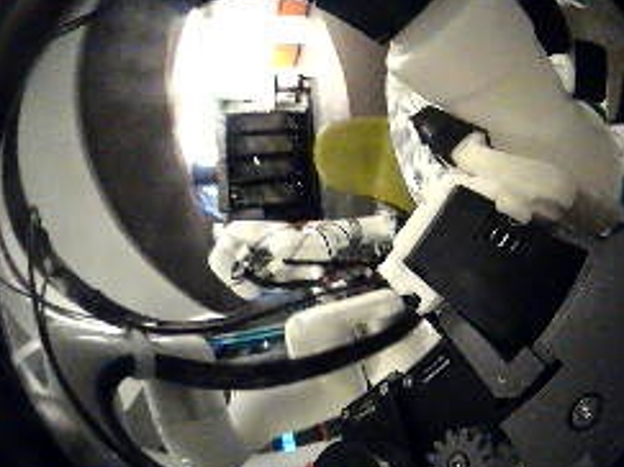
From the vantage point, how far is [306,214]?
4172 mm

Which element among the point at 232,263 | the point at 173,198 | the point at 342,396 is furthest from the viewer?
the point at 173,198

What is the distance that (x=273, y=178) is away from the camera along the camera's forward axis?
3.83 metres

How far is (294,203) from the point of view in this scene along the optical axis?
408.2 centimetres

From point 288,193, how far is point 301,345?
12.819ft

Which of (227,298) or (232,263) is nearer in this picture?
(232,263)

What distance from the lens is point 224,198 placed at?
352.7 centimetres

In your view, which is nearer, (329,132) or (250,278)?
(250,278)

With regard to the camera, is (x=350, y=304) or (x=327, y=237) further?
(x=327, y=237)

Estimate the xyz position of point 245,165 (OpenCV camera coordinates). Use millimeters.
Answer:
(-1322, -1307, 3655)

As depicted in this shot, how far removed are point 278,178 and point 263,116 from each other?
1304 mm

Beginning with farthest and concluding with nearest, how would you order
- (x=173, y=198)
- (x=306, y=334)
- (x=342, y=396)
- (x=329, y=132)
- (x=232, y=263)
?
(x=173, y=198), (x=329, y=132), (x=232, y=263), (x=306, y=334), (x=342, y=396)

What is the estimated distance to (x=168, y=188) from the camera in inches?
92.60

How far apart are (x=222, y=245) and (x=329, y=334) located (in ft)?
1.34

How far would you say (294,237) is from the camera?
1.758ft

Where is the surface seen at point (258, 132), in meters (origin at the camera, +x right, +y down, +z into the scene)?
(-1.106, -1.973, 3.571)

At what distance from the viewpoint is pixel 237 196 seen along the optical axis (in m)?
3.78

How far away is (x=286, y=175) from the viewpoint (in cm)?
389.3

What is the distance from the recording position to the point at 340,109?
8.073ft

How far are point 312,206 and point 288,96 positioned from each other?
261.8 cm

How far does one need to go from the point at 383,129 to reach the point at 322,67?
3.18 metres

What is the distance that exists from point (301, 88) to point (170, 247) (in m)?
4.12

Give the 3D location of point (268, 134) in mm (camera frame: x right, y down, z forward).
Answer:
(-912, -1949, 3644)
